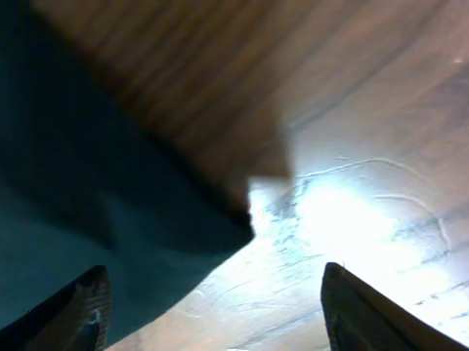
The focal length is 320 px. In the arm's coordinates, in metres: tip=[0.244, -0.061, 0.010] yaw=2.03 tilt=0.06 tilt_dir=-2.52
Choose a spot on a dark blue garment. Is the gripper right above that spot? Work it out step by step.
Dark blue garment: pixel (48, 195)
Where the gripper would land: (214, 248)
Error right in the picture ~ -0.057 m
Error up in the picture ~ 0.020 m
Picture right, in the arm's axes = (cos(yaw), sin(yaw)) = (cos(2.03), sin(2.03)) = (-0.443, 0.896)
Picture up, in the arm's axes = (-sin(yaw), cos(yaw)) = (-0.896, -0.443)
Move = error right * picture right + error up * picture up = -0.057 * (-0.443, 0.896) + 0.020 * (-0.896, -0.443) = (0.007, -0.060) m
Goal = tip + move = (0.244, -0.061) + (0.007, -0.060) = (0.251, -0.121) m
Length of the move = sqrt(0.007**2 + (-0.060)**2) = 0.060 m
Lined up (within 0.02 m)? 0.060 >= 0.02, so no
